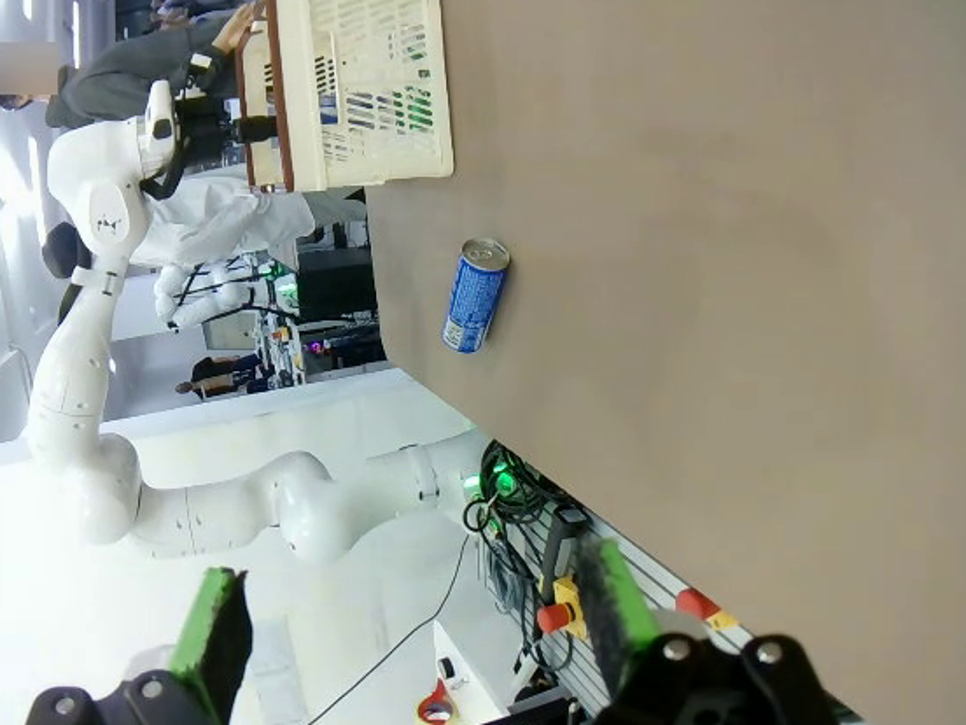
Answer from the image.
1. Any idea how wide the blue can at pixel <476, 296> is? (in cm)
5.1 cm
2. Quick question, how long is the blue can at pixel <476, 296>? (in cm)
13.0 cm
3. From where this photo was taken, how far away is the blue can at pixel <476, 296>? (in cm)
65.9 cm
